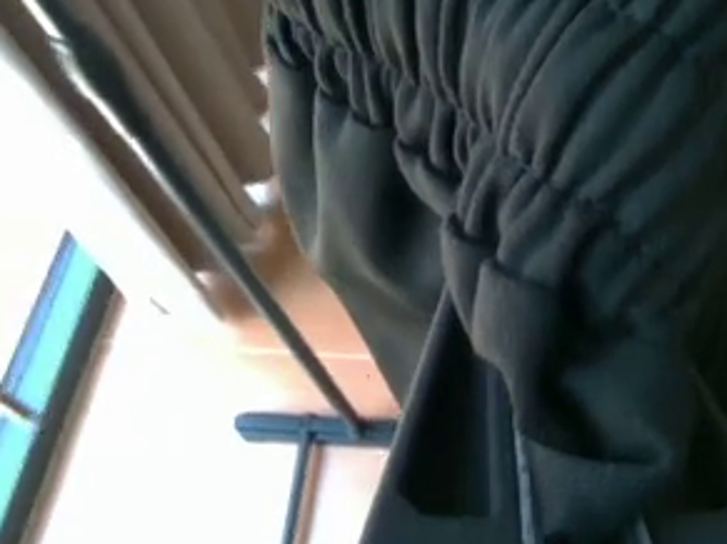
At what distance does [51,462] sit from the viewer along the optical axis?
4.389 feet

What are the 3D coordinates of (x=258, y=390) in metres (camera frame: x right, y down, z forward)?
(-0.158, 0.187, 1.307)

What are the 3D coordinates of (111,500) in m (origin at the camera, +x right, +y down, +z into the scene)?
(-0.373, 0.346, 1.277)

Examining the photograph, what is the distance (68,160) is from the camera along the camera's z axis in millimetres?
1218

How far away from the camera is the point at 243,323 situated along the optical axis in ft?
4.535

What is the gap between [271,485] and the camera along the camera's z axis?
121.4cm

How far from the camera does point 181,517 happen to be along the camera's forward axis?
4.028 feet

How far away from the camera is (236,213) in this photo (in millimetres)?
1424

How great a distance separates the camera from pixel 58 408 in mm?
1371

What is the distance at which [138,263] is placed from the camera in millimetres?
1364

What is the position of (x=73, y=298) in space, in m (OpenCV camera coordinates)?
(-0.475, 0.046, 1.443)

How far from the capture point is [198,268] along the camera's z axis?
142.6 cm
